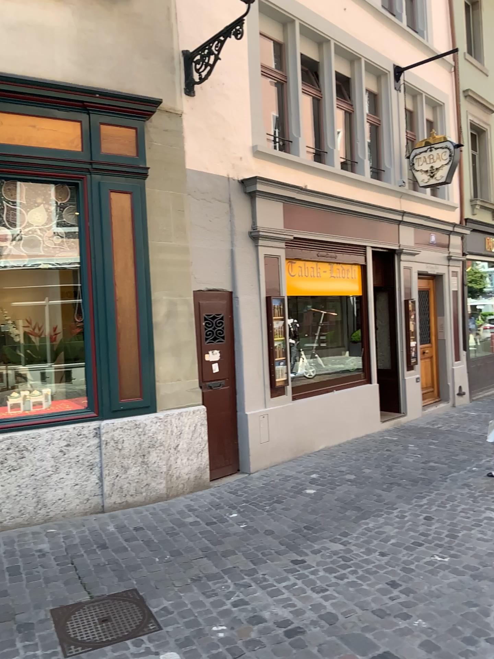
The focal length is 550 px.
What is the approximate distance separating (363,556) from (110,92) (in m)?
4.23

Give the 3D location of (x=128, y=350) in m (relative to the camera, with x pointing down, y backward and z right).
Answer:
(0.20, -4.87, -1.06)

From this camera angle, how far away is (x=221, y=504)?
472 cm

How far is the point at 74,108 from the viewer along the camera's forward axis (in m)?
4.59

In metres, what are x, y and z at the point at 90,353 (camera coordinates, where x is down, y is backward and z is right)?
(0.21, -4.71, -1.35)

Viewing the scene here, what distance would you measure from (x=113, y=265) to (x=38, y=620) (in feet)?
9.15

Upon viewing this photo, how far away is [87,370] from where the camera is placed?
15.5 ft

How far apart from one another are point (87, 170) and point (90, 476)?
260cm

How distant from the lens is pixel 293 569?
3.51m

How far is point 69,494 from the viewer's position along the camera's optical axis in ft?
15.0

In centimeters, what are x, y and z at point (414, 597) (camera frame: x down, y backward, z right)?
(154, -315, 95)

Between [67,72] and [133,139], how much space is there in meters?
0.76

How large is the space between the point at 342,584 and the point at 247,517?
124 cm

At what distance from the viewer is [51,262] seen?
4711mm

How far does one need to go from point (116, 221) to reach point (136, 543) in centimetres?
266

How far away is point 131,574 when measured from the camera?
3.51 meters

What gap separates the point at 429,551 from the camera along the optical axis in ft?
12.2

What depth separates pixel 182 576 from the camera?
11.4 ft
